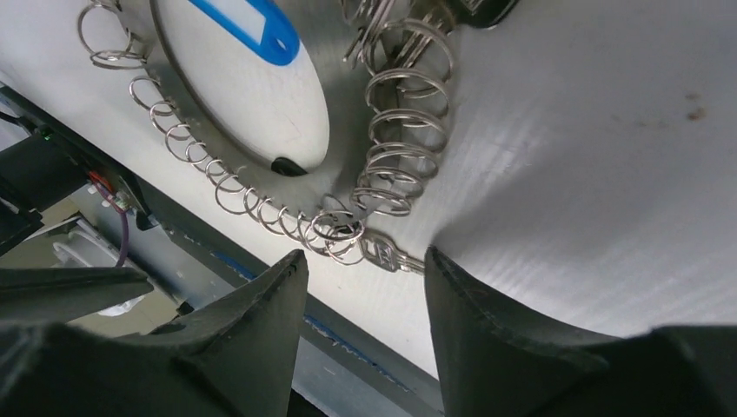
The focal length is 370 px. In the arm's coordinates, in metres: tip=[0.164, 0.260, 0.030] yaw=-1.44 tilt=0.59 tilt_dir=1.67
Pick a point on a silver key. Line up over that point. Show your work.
Silver key: at (380, 251)
Where the gripper would land: (378, 230)
Gap right in the picture ≈ 0.001 m
Gap up in the picture ≈ -0.015 m
Picture right, in the arm's axes = (cos(yaw), sin(yaw)) = (cos(-1.44), sin(-1.44)) = (0.130, -0.991)
Picture up, in the arm's axes = (-sin(yaw), cos(yaw)) = (0.991, 0.130)
Move = gap right × picture right + gap up × picture up = 0.001 × (0.130, -0.991) + (-0.015) × (0.991, 0.130) = (-0.015, -0.003) m
Goal = tip + move = (0.164, 0.260) + (-0.015, -0.003) = (0.149, 0.257) m
Distance to move = √((-0.015)² + (-0.003)²) = 0.015 m
Lined up already (within 0.02 m)? 0.015 < 0.02, so yes
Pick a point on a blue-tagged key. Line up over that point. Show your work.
Blue-tagged key: at (252, 19)
Where the gripper would land: (378, 230)
Gap right in the picture ≈ -0.049 m
Gap up in the picture ≈ 0.075 m
Picture right, in the arm's axes = (cos(yaw), sin(yaw)) = (cos(-1.44), sin(-1.44)) = (0.130, -0.991)
Picture up, in the arm's axes = (-sin(yaw), cos(yaw)) = (0.991, 0.130)
Move = gap right × picture right + gap up × picture up = -0.049 × (0.130, -0.991) + 0.075 × (0.991, 0.130) = (0.068, 0.058) m
Goal = tip + move = (0.164, 0.260) + (0.068, 0.058) = (0.232, 0.318) m
Distance to move = √(0.068² + 0.058²) = 0.089 m
Lined up already (within 0.02 m)? 0.089 ≥ 0.02, so no
